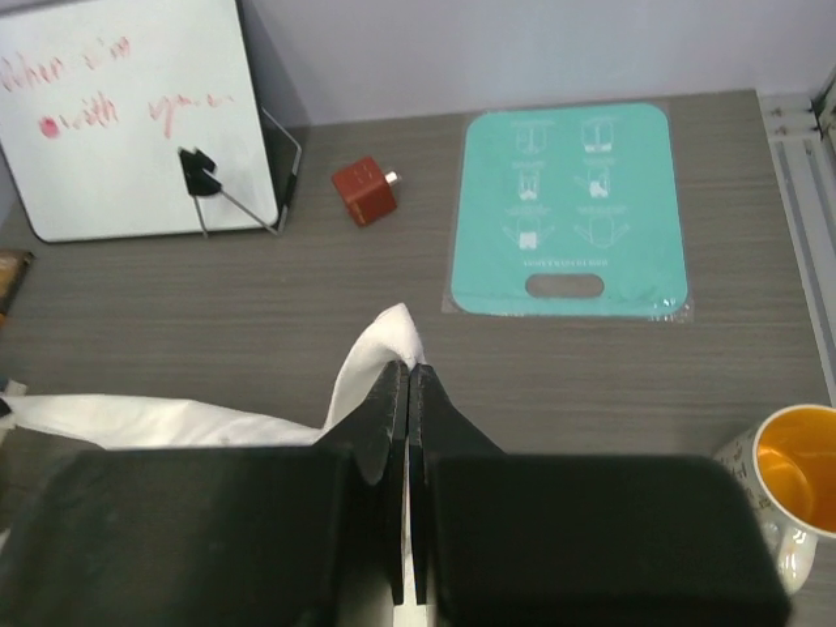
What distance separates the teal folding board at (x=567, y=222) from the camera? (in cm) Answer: Somewhere near 59.3 centimetres.
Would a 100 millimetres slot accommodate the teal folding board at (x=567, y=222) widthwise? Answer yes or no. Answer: No
